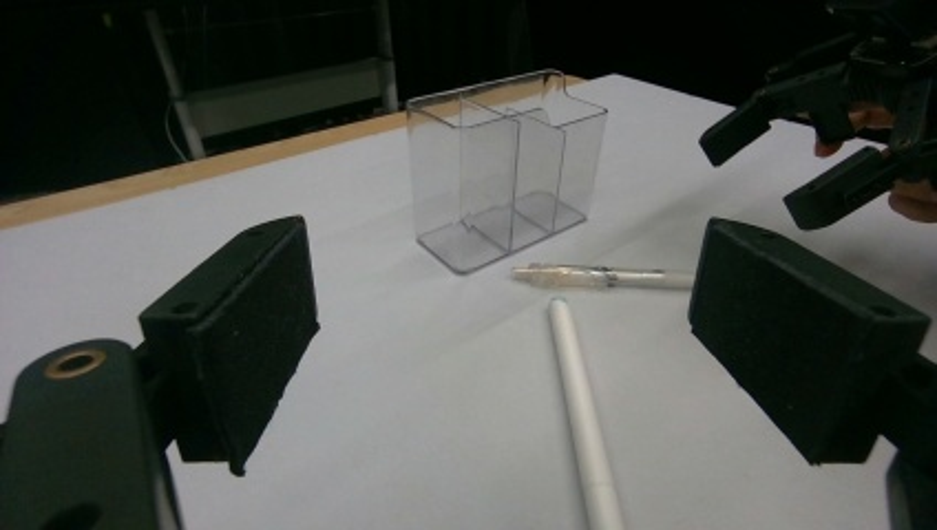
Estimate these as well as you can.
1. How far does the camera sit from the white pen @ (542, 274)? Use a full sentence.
As far as I can tell, the white pen @ (542, 274) is 12.3 inches from the camera.
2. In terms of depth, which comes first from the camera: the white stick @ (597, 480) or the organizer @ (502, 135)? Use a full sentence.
In this photo, of the white stick @ (597, 480) and the organizer @ (502, 135), the one closer to the camera is the white stick.
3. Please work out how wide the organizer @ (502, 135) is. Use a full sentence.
In reality, the organizer @ (502, 135) is 5.2 inches wide.
